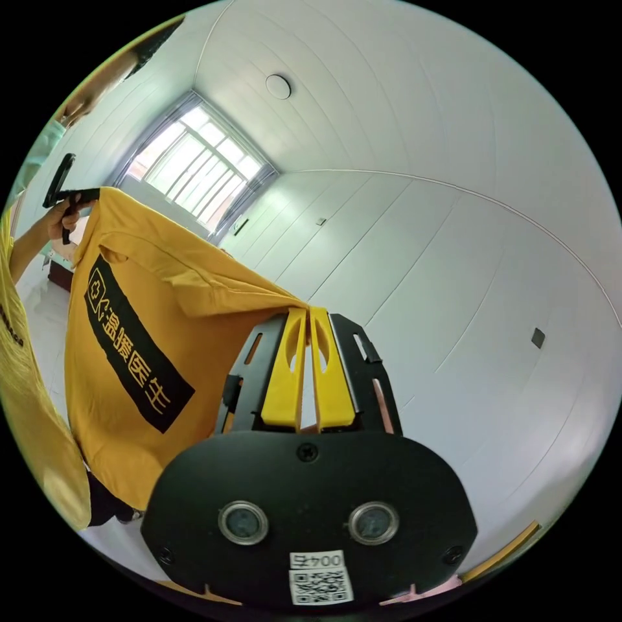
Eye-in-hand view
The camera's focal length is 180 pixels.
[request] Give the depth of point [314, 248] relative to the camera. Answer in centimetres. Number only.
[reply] 181.5
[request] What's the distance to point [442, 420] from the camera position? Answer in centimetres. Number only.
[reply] 80.9
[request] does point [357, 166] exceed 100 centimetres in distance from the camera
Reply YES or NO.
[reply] YES.
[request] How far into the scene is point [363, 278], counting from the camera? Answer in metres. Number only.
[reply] 1.397
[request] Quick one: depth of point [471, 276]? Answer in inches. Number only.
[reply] 37.5
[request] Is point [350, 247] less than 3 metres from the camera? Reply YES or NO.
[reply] YES.
